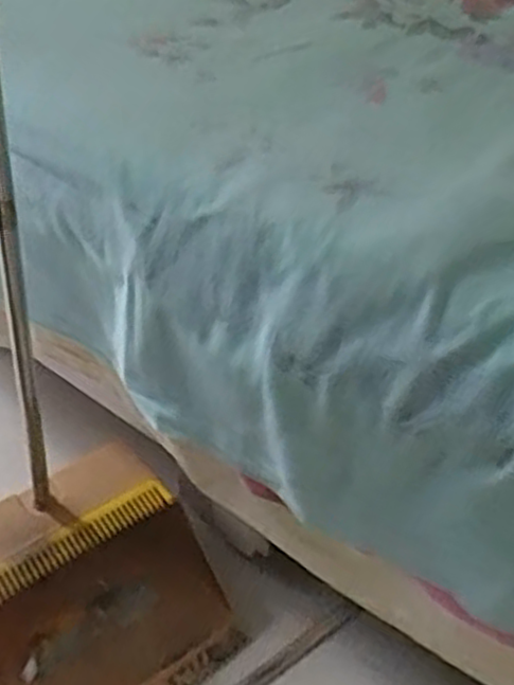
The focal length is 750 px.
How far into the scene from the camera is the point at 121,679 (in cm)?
83.4

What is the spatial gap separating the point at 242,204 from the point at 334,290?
0.13 meters

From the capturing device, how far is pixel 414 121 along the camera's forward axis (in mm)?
850

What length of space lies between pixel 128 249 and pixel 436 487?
0.36m

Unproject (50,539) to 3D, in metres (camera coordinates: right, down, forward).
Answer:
(-0.221, 0.207, 0.833)

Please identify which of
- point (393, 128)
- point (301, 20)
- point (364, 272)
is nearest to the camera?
point (364, 272)

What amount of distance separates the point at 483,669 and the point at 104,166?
589mm

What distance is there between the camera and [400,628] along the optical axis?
782 mm

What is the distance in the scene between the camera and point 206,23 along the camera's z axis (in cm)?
108.8

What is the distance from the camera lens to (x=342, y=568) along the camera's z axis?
30.61 inches

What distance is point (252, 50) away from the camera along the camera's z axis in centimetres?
101.1

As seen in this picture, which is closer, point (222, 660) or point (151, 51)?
point (222, 660)

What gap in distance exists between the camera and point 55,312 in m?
0.89

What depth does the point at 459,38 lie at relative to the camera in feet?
3.52

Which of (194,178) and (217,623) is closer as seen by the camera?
(194,178)

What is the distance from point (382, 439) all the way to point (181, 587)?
0.37 metres

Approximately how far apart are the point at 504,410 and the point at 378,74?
22.73 inches

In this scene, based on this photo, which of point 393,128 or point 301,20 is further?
point 301,20

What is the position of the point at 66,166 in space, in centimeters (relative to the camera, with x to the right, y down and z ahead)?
(-20.6, -18.9, 78.7)

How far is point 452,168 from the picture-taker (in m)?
0.74

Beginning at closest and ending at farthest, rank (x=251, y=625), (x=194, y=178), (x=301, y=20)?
(x=194, y=178) → (x=251, y=625) → (x=301, y=20)

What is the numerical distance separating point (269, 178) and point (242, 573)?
19.03 inches

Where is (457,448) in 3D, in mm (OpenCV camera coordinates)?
(153, 79, 598)
